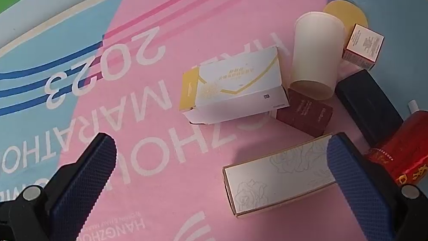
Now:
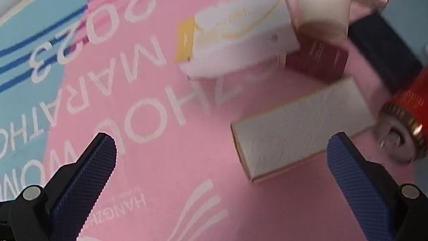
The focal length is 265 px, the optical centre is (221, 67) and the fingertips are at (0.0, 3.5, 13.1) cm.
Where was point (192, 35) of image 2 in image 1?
[195, 86]
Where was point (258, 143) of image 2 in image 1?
[244, 185]
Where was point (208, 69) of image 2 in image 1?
[207, 116]
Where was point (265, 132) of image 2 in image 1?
[252, 176]
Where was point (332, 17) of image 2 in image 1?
[320, 80]
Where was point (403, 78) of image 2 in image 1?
[382, 133]
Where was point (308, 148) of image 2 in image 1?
[287, 193]
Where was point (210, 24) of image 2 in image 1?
[212, 78]
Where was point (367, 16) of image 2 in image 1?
[355, 73]
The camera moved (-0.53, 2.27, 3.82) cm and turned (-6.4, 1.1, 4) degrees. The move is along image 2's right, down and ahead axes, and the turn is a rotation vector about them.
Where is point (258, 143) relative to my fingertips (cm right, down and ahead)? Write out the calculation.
Same point in image 1: (244, 185)
Lens distortion: noticeable, but triangulation still works here
With the camera's turn undone = (244, 185) rotated by (6.4, -1.1, -4) degrees = (245, 149)
Shift in x = 245 − 258 = -13 px
Pixels from centre = 245 − 221 = 24 px
Depth = (focal length × move right − pixels from centre × move ahead) ÷ shift = (265 × (-0.53) − 24 × 3.82) ÷ (-13) = (-140.45 − 91.68) ÷ (-13) = -232.13 ÷ (-13) = 17.9 cm
Right of the camera ≈ 2.6 cm
Down from the camera ≈ 5.3 cm
Offset = (right, down, depth) − fingertips = (2.6, 5.3, 17.9) − (0.0, 3.5, 13.1) = (2.6, 1.8, 4.8) cm
Between the fingers? no
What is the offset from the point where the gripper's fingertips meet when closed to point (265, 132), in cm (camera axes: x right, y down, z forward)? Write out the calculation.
Same point in image 1: (252, 176)
Lens distortion: too large to triangulate
Depth ≈ 19.0 cm
Right of the camera ≈ 3.3 cm
Down from the camera ≈ 4.8 cm
Offset = (right, down, depth) − fingertips = (3.3, 4.8, 19.0) − (0.0, 3.5, 13.1) = (3.3, 1.3, 5.9) cm
Between the fingers? no
